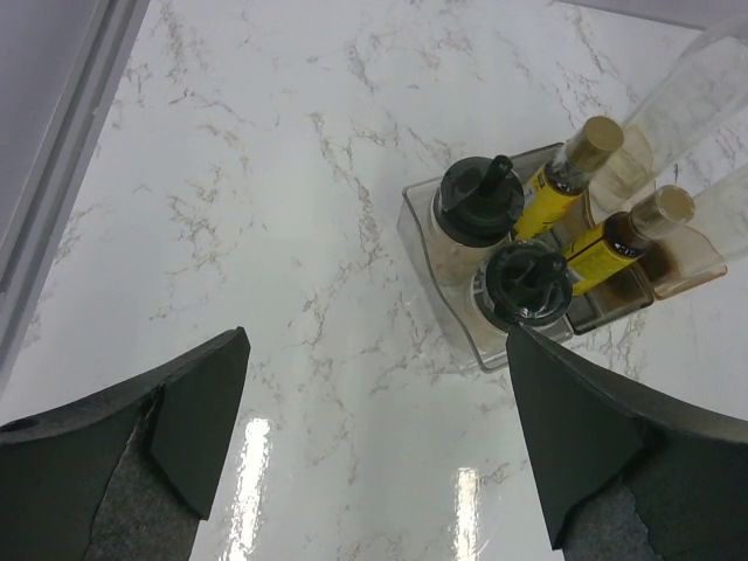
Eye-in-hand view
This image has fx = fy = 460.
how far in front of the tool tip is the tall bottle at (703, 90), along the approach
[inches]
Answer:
8.2 in from the fingertips.
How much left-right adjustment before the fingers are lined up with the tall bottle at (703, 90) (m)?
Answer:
0.216 m to the right, more or less.
